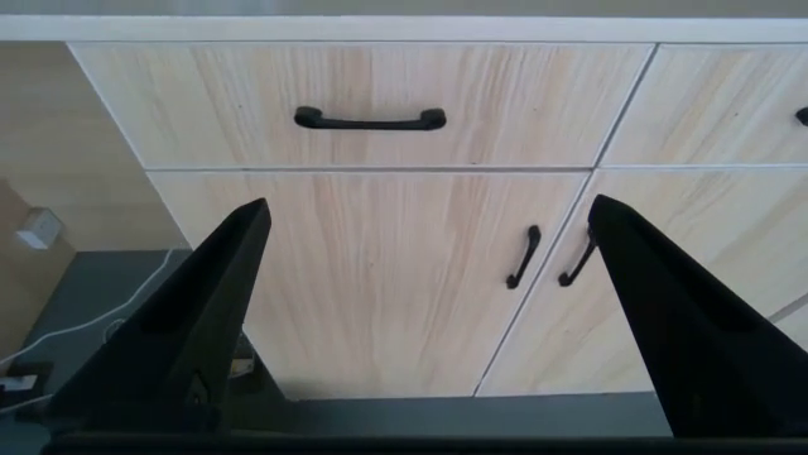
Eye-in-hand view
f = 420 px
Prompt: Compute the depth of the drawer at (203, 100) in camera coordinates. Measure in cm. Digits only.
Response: 35.3

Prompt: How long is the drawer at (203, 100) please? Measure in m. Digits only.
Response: 0.465

